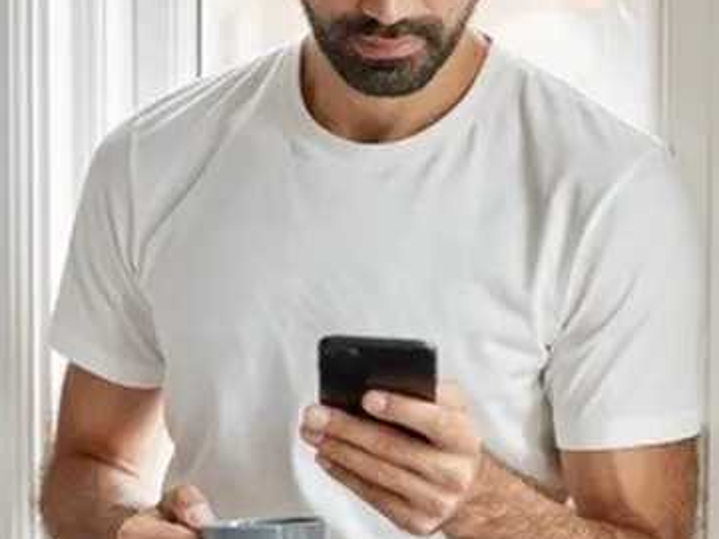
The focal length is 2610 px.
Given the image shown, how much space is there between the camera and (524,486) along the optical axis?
80.9 inches

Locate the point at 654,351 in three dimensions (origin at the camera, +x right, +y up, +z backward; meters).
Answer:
(0.24, -0.07, -2.16)

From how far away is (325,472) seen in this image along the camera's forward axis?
7.03 ft

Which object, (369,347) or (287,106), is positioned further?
(287,106)

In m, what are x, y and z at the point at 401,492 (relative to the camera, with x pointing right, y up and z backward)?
(0.03, -0.17, -1.95)

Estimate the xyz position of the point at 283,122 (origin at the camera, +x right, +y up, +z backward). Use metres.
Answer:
(-0.07, 0.13, -2.25)

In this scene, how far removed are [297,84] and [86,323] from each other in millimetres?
299

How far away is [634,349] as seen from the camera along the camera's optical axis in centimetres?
215

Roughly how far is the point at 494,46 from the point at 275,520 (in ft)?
1.56

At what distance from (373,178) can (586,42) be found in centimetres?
30

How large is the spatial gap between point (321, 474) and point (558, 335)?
0.23 metres

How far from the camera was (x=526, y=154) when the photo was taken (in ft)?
7.21

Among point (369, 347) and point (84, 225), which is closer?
point (369, 347)

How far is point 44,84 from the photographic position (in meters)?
2.44

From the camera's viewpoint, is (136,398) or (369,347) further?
(136,398)

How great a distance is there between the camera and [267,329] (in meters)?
2.21

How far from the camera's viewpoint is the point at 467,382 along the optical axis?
7.14ft

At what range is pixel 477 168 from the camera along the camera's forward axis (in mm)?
2188

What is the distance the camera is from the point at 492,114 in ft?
7.24

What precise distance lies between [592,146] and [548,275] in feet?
0.38

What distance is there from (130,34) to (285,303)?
0.44 meters
